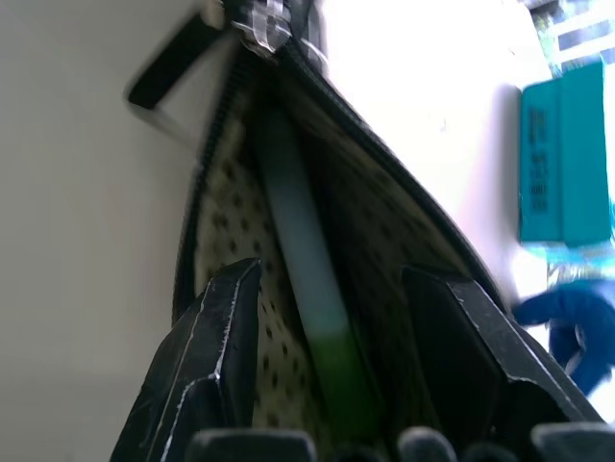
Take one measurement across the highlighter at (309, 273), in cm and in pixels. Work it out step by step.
True span ≈ 1.6 cm
Edge pixels: (291, 279), (332, 267)
Span in the image = sqrt((332 - 291)^2 + (279 - 267)^2) = 43 px
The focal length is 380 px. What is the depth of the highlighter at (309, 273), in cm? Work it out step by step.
Depth = focal length * true span / span in the image = 380 * 1.6 / 43 = 14.1 cm
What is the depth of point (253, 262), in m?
0.09
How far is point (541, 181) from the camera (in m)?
0.38
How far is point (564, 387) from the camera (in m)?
0.06
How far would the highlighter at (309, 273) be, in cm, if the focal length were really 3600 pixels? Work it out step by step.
Depth = focal length * true span / span in the image = 3600 * 1.6 / 43 = 134.0 cm
